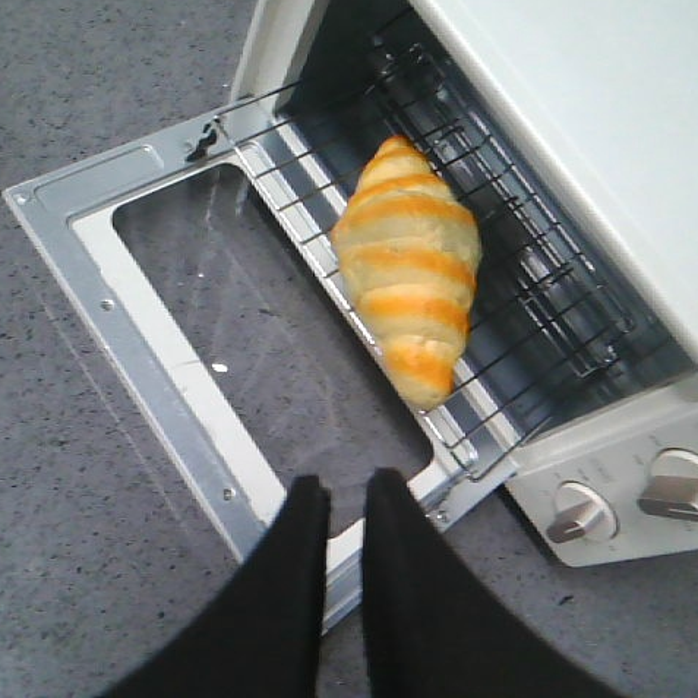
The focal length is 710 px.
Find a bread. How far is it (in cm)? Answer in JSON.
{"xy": [413, 281], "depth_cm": 35.6}
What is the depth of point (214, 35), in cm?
53.0
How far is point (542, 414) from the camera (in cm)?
44.0
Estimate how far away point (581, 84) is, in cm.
31.8
